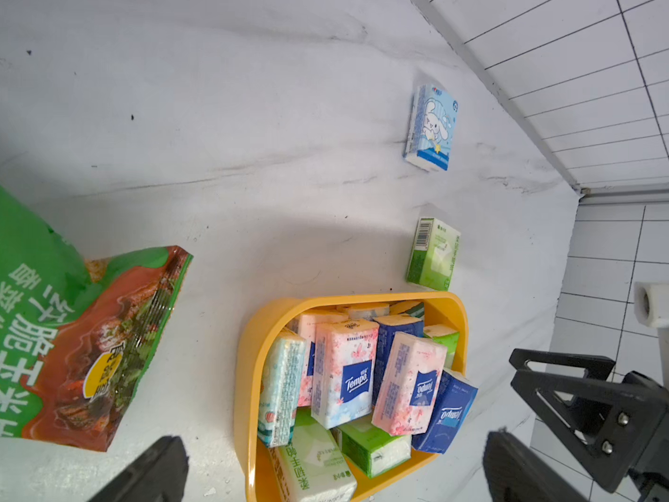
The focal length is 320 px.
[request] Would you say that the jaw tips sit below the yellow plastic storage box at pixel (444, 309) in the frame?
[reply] Yes.
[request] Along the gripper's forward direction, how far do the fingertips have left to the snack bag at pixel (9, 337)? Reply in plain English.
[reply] Roughly 4.6 cm ahead of the tips.
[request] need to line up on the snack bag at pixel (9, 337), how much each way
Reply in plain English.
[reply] About 13.5 cm to the left and 0.2 cm up.
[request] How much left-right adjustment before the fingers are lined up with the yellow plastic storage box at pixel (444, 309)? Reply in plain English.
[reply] 12.4 cm to the right, roughly.
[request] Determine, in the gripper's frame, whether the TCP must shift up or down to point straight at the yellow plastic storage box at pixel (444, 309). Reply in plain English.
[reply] For pointing at the yellow plastic storage box at pixel (444, 309), the required vertical shift in the end effector's frame is down.
